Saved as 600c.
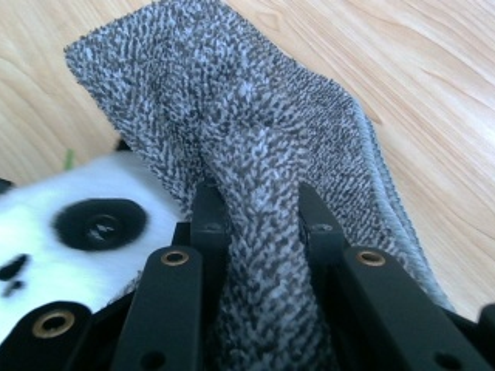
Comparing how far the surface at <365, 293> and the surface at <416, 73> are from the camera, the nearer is the surface at <365, 293>.
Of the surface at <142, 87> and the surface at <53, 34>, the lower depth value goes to the surface at <142, 87>.
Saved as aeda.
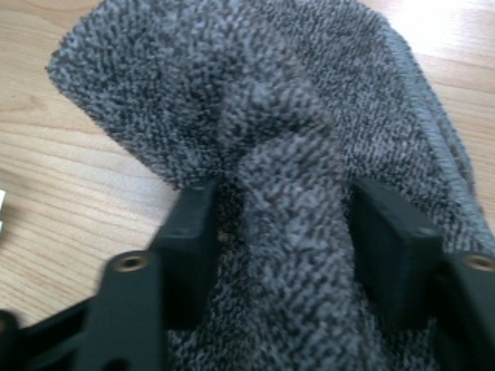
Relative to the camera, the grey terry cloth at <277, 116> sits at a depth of 76 mm.
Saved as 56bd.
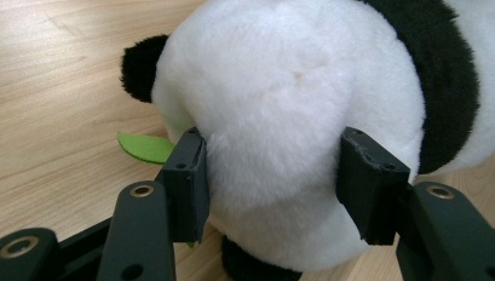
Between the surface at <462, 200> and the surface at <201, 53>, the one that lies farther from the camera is the surface at <201, 53>.
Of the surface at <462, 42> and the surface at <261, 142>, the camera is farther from the surface at <462, 42>.
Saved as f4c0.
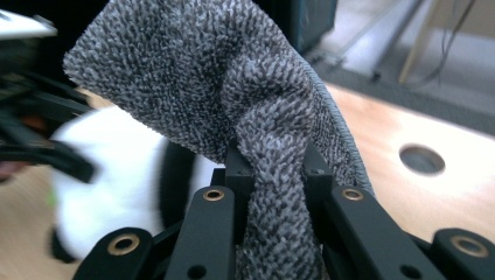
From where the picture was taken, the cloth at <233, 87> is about 81 mm away.
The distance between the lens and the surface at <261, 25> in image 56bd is 85 mm.
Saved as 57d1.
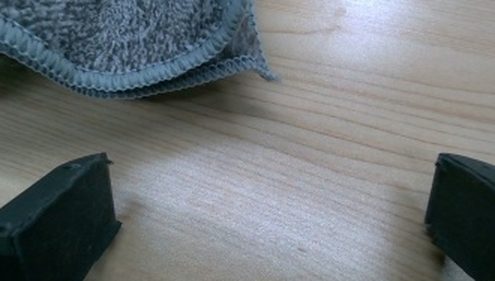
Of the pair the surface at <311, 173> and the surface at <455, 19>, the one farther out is the surface at <455, 19>.
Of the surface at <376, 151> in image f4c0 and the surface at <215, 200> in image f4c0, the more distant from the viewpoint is the surface at <376, 151> in image f4c0.
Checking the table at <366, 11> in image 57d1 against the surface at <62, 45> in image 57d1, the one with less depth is the surface at <62, 45> in image 57d1.
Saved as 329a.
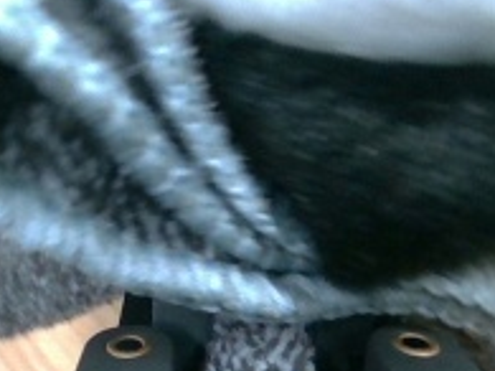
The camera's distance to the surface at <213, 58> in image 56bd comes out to 81 mm.
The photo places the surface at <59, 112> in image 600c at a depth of 215 mm.
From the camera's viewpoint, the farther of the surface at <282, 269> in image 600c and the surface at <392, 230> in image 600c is the surface at <392, 230> in image 600c.
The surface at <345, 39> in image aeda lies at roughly 120 mm from the camera.
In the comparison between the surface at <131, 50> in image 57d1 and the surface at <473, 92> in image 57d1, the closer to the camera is the surface at <131, 50> in image 57d1.
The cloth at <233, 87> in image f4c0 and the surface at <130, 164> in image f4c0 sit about 136 mm from each other.
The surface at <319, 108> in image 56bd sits 81 mm from the camera.
